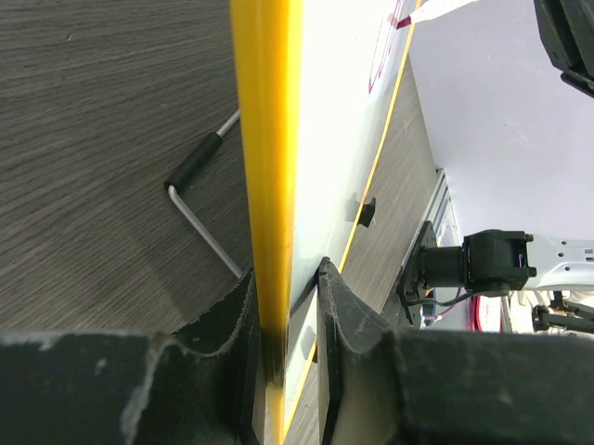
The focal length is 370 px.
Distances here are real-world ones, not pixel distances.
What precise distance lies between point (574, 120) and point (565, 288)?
1.138ft

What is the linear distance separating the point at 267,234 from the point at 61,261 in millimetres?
136

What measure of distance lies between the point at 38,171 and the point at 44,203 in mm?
14

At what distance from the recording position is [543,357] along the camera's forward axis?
3.3 centimetres

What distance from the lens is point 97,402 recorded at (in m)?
0.03

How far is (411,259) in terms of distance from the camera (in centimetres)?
53.6

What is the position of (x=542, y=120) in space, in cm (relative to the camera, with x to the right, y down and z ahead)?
(44.1, -18.9, 65.0)

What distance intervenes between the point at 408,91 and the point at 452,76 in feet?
0.33

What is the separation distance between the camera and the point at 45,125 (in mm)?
159

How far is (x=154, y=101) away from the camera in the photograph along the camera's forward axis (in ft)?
0.68

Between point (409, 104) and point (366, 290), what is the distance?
374 mm

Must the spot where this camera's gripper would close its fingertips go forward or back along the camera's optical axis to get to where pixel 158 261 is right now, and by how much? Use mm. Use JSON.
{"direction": "forward", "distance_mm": 50}

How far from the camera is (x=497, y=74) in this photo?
2.072 feet

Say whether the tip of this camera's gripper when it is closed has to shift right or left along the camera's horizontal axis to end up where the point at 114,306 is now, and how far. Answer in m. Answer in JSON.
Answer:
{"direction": "left", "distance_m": 0.086}

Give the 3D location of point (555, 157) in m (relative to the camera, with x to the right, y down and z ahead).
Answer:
(0.484, -0.127, 0.677)

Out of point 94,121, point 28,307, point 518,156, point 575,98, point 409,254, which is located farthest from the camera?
point 518,156

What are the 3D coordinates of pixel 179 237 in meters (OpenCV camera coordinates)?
(-0.069, 0.008, 0.212)

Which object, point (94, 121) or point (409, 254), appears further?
point (409, 254)

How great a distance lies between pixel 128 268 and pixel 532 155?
75.3 centimetres

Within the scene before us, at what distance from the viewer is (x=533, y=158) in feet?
2.28

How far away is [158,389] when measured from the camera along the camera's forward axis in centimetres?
3.1

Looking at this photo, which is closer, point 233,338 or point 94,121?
point 233,338

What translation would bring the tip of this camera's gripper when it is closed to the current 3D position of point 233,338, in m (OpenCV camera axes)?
(-0.009, 0.004, -0.078)

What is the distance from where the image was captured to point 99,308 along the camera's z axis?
0.17 metres

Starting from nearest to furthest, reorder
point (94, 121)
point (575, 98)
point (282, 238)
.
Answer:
1. point (282, 238)
2. point (94, 121)
3. point (575, 98)

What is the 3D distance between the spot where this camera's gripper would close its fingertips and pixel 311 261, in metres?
0.03

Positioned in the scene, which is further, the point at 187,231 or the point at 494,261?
the point at 494,261
